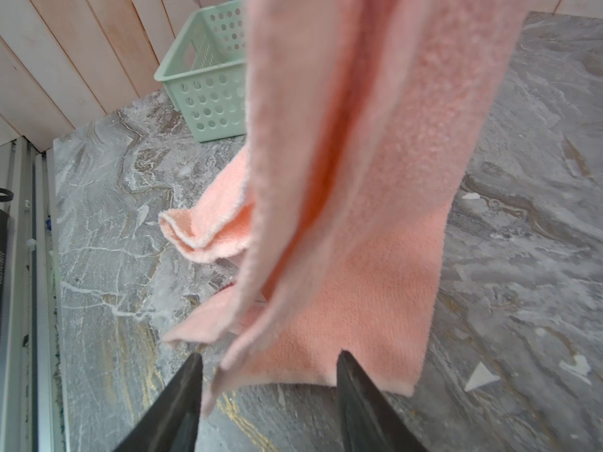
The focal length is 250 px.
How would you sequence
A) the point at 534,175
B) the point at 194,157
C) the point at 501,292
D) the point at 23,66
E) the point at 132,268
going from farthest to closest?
the point at 23,66 → the point at 194,157 → the point at 534,175 → the point at 132,268 → the point at 501,292

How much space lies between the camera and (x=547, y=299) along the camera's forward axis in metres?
0.18

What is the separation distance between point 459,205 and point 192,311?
0.23 metres

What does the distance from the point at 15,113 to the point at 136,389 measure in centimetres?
51.6

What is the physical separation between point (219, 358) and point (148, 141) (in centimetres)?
30.5

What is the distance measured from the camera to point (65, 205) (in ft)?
0.88

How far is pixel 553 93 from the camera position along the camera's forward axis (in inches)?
11.77

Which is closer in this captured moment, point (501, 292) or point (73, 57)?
point (501, 292)

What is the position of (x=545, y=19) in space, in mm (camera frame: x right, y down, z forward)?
(339, -274, 403)

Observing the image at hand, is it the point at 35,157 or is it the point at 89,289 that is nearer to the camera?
the point at 89,289

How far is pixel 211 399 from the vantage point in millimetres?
144

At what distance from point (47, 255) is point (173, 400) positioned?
294mm

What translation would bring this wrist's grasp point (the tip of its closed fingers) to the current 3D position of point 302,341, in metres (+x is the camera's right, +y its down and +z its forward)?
(0.013, 0.014, 0.055)

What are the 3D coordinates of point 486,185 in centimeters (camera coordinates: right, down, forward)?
(15.3, -3.2, 23.5)

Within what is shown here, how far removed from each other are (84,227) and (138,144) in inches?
5.44

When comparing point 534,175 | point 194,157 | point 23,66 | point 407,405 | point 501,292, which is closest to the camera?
point 407,405

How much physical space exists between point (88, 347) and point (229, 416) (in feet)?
0.40

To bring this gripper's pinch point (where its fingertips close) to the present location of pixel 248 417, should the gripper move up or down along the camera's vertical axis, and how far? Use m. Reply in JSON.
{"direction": "down", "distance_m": 0.055}

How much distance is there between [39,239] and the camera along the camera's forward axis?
0.860 feet

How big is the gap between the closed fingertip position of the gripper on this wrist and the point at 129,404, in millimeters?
127

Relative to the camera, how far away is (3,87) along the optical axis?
0.34 meters

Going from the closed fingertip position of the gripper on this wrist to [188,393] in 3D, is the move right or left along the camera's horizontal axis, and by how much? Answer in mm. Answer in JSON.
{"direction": "left", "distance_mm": 20}

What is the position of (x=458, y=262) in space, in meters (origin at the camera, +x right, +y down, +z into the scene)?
(0.109, 0.024, 0.196)

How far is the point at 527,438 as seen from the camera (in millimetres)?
140

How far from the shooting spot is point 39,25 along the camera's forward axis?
13.29 inches

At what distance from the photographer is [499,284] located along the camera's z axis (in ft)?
0.61

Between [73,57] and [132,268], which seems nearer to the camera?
[132,268]
